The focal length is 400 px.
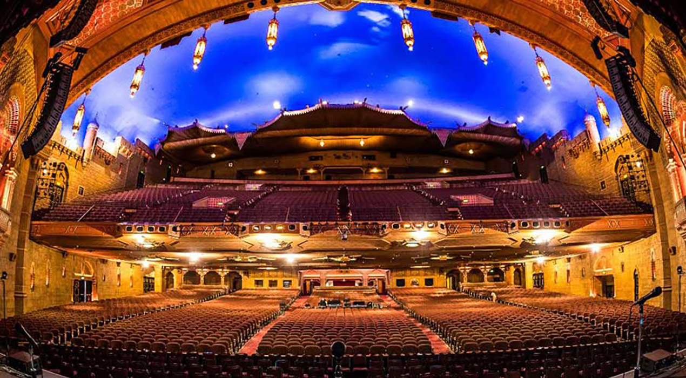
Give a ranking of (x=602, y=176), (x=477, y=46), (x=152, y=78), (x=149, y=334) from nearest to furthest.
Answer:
1. (x=149, y=334)
2. (x=477, y=46)
3. (x=602, y=176)
4. (x=152, y=78)

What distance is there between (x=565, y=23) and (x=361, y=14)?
15802 millimetres

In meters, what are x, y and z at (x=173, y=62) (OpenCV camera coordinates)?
(-11.73, -8.71, 27.70)

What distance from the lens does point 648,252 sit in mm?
17328

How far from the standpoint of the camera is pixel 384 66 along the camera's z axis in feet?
101

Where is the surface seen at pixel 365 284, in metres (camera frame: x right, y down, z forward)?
(1.84, 7.82, 32.91)

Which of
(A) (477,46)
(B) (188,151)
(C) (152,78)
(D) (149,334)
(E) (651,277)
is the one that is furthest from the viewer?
(B) (188,151)

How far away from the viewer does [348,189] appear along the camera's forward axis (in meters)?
32.2

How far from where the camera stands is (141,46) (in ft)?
47.4

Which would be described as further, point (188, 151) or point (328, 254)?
point (188, 151)

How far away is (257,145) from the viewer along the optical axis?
35.4 meters

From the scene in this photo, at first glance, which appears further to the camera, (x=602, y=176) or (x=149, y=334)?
(x=602, y=176)

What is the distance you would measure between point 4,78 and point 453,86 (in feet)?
90.3

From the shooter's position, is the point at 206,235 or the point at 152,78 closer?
the point at 206,235

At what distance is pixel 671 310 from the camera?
1374cm

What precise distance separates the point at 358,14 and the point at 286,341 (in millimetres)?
23072

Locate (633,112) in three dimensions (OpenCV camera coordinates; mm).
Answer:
(7612, -2014, 10500)

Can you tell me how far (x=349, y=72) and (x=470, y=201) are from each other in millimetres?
13702

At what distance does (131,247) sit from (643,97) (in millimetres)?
21812

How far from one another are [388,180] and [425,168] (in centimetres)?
578

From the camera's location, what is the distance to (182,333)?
1075cm

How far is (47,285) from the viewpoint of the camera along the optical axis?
18.3 meters

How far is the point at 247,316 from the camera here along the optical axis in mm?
15078
